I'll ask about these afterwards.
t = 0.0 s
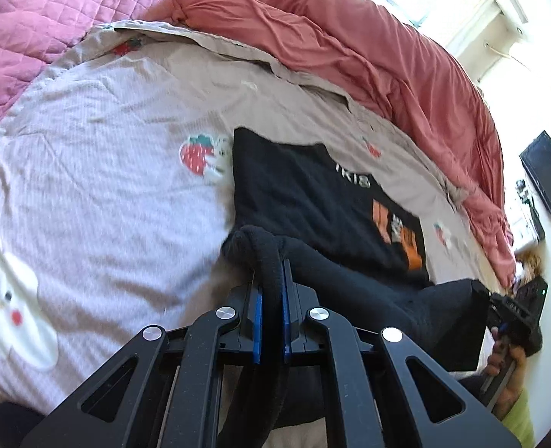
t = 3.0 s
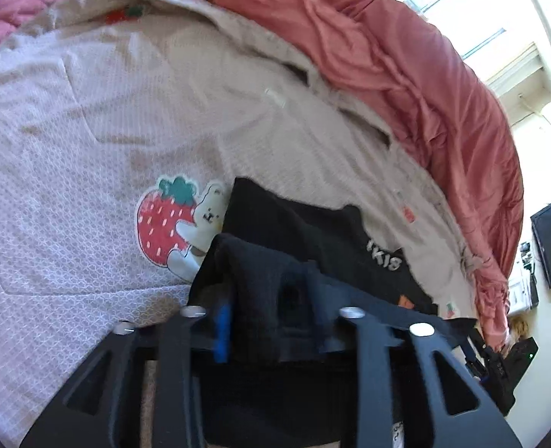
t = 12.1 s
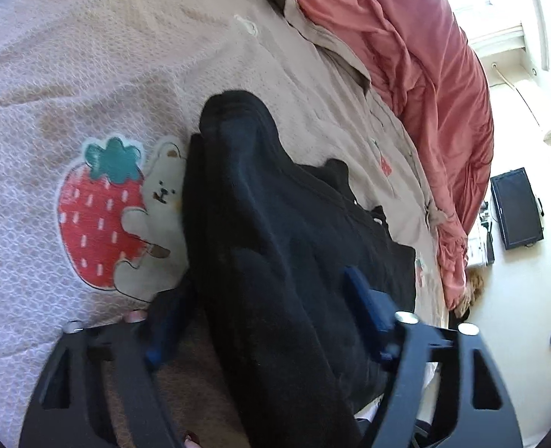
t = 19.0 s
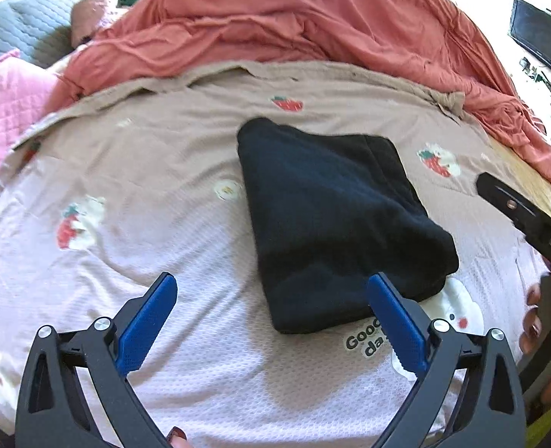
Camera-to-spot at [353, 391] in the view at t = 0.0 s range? 4.7 cm
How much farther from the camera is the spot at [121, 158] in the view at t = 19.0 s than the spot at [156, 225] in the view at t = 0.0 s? 9.8 cm
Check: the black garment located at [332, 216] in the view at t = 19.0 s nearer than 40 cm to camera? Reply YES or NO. YES
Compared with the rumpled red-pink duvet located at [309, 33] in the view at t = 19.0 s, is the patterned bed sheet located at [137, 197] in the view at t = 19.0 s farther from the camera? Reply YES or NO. NO
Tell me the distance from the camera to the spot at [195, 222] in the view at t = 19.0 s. 24.6 cm
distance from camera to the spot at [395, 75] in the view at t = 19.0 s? 47.6 cm
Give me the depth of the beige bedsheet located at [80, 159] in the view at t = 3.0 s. 12.3 cm
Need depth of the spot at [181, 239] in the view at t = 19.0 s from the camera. 23.3 cm
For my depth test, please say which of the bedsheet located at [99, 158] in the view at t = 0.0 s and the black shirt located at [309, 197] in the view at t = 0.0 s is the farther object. The black shirt
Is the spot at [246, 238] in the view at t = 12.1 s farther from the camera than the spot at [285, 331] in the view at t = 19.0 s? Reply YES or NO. NO
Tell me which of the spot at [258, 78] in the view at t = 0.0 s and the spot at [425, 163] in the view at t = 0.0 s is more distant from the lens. The spot at [425, 163] in the view at t = 0.0 s
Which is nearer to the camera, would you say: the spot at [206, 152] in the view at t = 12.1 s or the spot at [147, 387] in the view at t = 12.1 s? The spot at [147, 387] in the view at t = 12.1 s
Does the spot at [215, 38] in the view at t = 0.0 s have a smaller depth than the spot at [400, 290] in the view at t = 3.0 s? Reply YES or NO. NO
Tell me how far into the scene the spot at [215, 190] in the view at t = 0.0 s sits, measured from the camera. 25.2 cm
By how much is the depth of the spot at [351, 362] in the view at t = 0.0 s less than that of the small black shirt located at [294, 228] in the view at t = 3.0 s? 12.3 cm
